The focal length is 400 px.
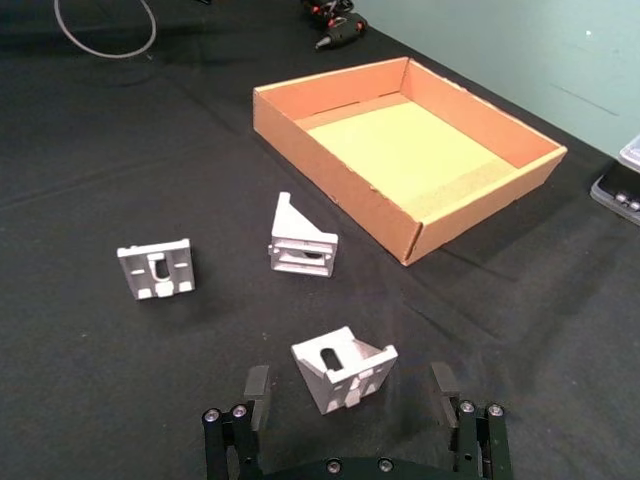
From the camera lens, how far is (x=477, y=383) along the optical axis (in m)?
0.227

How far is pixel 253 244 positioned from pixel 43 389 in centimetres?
14.1

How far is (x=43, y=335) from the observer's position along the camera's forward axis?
8.30 inches

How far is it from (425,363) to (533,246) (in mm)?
153

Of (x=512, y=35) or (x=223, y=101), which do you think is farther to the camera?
(x=512, y=35)

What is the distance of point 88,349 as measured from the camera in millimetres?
209

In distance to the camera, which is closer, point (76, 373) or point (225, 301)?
point (76, 373)

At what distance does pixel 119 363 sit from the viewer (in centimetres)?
20.7

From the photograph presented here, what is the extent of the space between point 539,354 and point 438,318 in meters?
0.066

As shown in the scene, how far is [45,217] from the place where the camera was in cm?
26.5

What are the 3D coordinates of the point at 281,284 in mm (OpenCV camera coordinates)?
(-25, 28, 255)

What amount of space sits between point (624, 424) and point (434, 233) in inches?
6.00

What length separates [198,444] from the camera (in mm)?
186

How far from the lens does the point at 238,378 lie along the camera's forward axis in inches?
8.27

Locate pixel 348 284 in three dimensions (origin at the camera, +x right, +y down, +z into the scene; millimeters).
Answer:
(19, 29, 262)

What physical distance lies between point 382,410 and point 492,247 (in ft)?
0.538

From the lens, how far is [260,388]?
145mm

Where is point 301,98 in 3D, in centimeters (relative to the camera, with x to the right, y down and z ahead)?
(-1.7, -13.7, 37.7)

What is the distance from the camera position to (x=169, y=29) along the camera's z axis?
50.1 cm

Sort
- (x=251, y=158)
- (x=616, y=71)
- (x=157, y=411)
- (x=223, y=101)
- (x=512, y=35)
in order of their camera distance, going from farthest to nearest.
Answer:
(x=512, y=35) → (x=616, y=71) → (x=223, y=101) → (x=251, y=158) → (x=157, y=411)

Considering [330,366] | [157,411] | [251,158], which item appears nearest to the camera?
[157,411]

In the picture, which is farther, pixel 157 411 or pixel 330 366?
pixel 330 366

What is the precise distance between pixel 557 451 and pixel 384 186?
215mm
